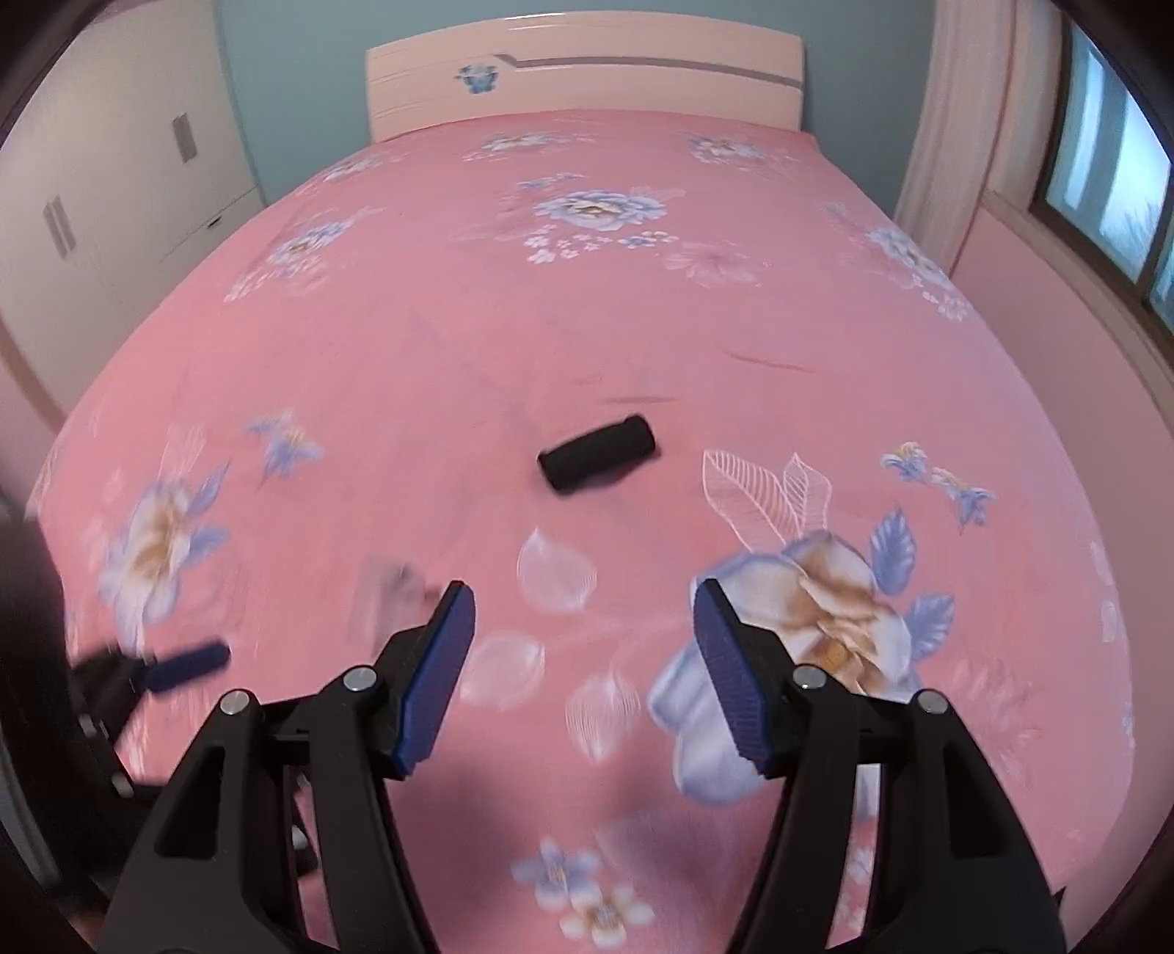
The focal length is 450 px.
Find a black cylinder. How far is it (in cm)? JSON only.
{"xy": [597, 454], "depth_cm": 32.5}
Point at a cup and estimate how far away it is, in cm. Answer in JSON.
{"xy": [389, 591], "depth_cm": 28.7}
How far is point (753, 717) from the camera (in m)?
0.070
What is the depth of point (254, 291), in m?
0.605
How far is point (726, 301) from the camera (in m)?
0.469
